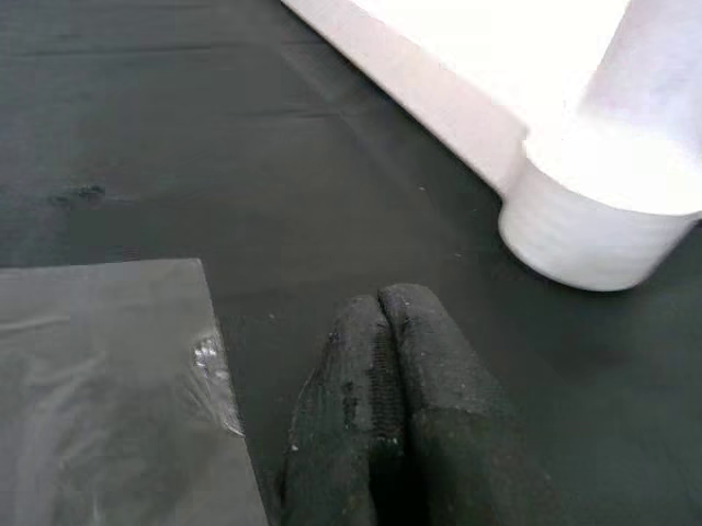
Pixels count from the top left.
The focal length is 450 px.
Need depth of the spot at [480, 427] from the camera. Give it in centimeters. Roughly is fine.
Approx. 6 cm

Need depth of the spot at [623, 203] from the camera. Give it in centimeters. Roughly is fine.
Approx. 16 cm

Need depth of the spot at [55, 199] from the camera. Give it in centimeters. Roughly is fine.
Approx. 18 cm

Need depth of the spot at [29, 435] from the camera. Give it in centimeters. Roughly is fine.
Approx. 10 cm

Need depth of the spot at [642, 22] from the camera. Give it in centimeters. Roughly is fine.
Approx. 14 cm

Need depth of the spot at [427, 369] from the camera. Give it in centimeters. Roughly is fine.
Approx. 6 cm

